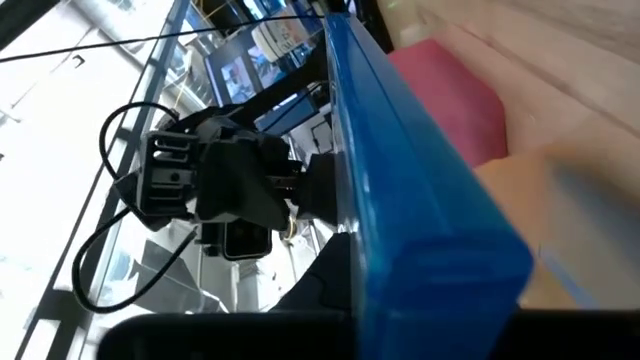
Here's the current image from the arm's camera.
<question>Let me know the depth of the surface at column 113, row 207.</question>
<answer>186.4 cm.</answer>
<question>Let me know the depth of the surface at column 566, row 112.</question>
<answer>23.4 cm.</answer>
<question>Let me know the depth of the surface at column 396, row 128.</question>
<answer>7.2 cm.</answer>
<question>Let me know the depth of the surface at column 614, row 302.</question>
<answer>18.9 cm.</answer>
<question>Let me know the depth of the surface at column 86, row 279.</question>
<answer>149.4 cm.</answer>
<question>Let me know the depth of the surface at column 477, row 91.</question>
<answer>34.0 cm.</answer>
